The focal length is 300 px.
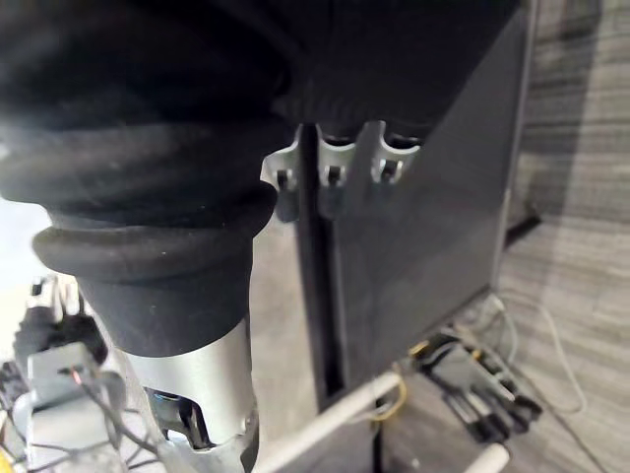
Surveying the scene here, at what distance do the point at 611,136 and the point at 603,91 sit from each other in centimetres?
7.3

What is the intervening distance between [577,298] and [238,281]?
76.4 cm

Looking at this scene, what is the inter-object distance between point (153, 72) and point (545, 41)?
704mm

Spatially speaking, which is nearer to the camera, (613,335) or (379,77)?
(379,77)

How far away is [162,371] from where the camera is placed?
60 mm

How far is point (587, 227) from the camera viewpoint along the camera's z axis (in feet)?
1.759

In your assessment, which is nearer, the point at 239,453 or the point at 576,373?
the point at 239,453

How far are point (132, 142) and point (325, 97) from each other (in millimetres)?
41

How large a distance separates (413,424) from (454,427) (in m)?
0.192

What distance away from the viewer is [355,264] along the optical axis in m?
0.299

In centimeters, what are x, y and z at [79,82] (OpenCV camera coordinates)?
(-2.8, -2.0, 3.5)

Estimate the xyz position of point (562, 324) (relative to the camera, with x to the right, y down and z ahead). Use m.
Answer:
(0.538, 0.164, 0.624)

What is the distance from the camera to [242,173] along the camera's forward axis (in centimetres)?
5.4

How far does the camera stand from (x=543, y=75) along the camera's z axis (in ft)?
1.686

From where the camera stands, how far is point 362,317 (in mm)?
327

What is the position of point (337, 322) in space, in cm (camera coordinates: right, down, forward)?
(3.0, 7.7, 30.3)

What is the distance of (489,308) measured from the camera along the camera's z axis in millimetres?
742

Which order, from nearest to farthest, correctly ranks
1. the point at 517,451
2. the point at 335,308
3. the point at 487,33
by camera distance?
the point at 487,33
the point at 335,308
the point at 517,451

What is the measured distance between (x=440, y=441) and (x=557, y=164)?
96.5 cm

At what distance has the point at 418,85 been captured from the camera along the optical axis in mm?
69

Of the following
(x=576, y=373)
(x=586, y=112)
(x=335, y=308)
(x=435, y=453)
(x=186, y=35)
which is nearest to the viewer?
(x=186, y=35)

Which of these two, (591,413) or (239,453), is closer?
(239,453)

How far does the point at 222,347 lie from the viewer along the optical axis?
0.064 metres
